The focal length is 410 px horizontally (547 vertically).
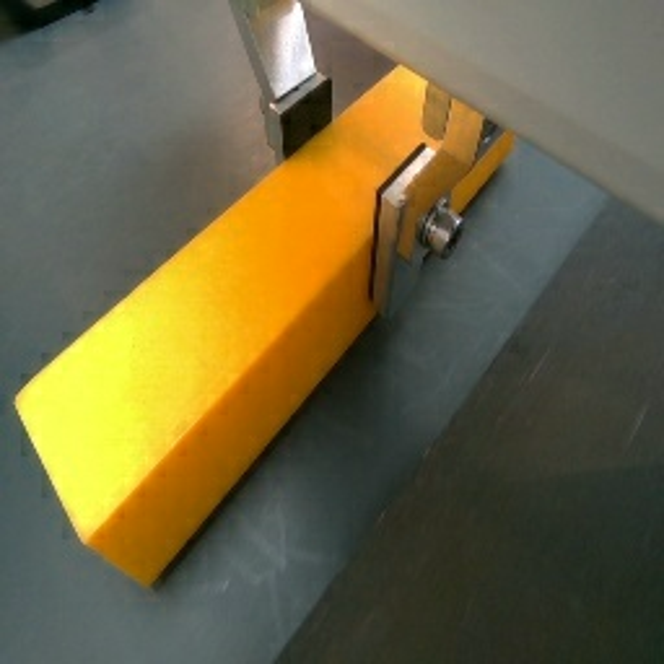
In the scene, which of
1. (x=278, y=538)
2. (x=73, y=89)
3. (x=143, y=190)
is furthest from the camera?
(x=73, y=89)

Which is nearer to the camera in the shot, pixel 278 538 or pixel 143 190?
pixel 278 538

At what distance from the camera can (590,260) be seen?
150mm

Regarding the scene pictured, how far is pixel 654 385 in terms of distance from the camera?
0.097 metres

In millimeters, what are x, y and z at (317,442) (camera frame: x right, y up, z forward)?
(-2, -28, 136)

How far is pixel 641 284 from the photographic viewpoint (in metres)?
0.124

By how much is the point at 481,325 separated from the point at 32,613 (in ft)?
0.532

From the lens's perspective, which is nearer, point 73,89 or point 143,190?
point 143,190

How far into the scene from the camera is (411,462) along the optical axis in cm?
13.4

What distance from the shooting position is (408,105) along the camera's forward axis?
0.139 metres

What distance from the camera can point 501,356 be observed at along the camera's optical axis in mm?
139

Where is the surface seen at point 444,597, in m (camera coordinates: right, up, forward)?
(0.027, -0.044, 0.089)

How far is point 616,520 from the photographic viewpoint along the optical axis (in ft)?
0.264

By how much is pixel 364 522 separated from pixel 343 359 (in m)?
0.044

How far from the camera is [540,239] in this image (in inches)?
6.95

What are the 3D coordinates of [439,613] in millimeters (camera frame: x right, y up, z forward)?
(25, -46, 88)

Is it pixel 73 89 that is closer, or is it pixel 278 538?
pixel 278 538

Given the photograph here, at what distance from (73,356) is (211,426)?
37 millimetres

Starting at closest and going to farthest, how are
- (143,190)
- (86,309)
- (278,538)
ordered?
(278,538), (86,309), (143,190)

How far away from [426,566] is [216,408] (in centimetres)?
5.8

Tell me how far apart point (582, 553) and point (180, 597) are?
103 mm

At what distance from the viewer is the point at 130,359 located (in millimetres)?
99

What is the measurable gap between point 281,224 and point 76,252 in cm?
10.1
